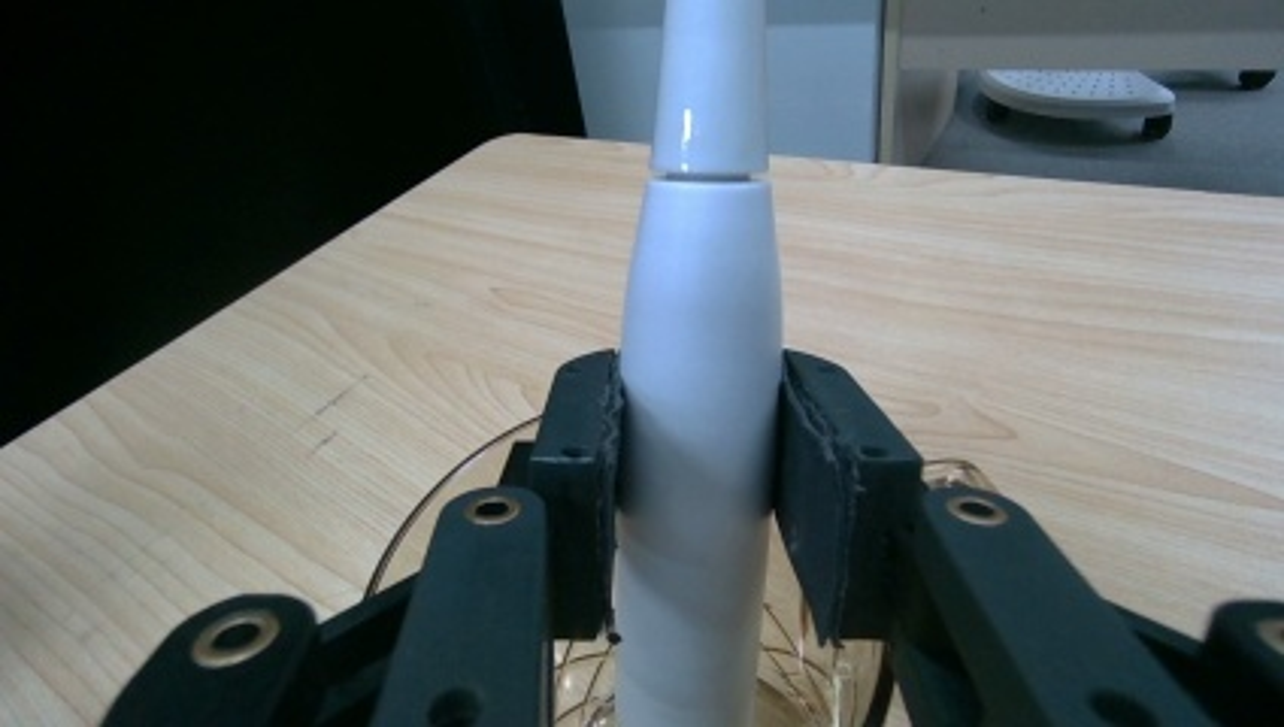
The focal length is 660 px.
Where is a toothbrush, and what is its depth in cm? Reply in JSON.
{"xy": [698, 377], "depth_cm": 8.8}
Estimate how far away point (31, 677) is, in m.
0.219
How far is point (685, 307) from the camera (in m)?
0.087
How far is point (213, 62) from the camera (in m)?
0.982
